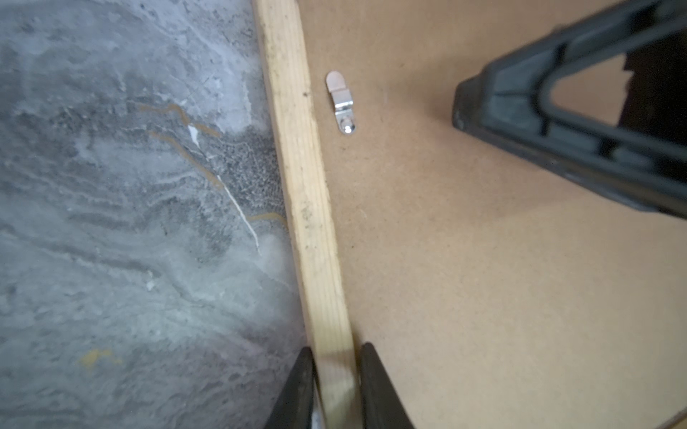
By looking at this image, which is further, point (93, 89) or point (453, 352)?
point (453, 352)

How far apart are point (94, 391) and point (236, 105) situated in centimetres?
10.9

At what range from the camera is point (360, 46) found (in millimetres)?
99

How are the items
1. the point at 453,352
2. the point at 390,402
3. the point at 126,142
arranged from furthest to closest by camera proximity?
the point at 453,352 > the point at 126,142 > the point at 390,402

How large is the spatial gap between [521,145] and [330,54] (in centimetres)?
7.5

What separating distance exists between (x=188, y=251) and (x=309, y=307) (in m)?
0.05

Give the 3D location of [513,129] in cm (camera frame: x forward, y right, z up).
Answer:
(6.3, 4.6, 2.2)

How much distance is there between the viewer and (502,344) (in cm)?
11.3

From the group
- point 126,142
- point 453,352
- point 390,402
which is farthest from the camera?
point 453,352

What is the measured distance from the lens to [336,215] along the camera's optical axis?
96mm

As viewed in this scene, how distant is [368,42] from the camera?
0.10 meters

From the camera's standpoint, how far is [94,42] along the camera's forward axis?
8.5cm

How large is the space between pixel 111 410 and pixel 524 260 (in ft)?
0.59

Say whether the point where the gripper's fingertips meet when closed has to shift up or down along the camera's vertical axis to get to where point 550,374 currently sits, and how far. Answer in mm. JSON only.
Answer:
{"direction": "down", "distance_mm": 21}

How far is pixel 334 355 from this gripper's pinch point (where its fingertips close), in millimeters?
13

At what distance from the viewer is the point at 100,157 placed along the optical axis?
0.09 m

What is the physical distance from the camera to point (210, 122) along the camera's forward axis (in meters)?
0.09

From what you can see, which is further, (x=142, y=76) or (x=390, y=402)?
(x=142, y=76)

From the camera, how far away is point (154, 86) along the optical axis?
0.293ft

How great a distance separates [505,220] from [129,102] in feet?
0.53

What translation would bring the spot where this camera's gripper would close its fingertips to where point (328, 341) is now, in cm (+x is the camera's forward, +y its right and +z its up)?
(-1.1, -0.2, 1.2)

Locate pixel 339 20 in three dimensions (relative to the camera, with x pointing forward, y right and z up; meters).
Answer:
(0.098, 0.001, 0.076)

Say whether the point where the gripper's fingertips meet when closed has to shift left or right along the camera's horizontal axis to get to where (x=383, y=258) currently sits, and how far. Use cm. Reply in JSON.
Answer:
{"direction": "right", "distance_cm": 2.0}

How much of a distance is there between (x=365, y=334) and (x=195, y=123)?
103 millimetres

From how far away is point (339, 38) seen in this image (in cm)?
9.7

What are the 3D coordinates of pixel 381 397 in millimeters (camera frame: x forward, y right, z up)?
(67, 12, -46)

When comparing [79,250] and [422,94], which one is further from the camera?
[422,94]
